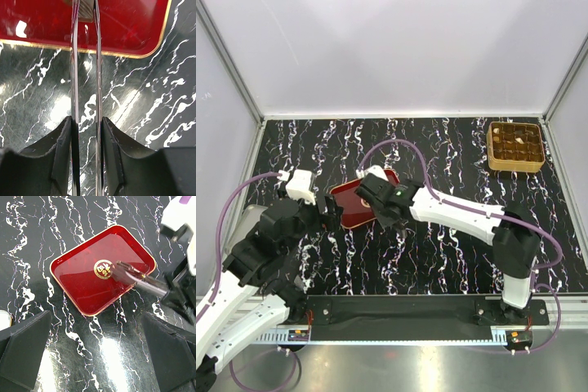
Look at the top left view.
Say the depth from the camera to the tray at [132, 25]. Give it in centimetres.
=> about 22.8 cm
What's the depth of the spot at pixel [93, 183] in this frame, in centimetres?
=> about 30.9 cm
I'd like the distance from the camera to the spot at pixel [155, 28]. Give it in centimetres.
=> about 22.8 cm
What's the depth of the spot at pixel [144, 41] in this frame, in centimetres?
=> about 23.8 cm
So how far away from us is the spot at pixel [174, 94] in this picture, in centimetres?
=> about 27.7 cm
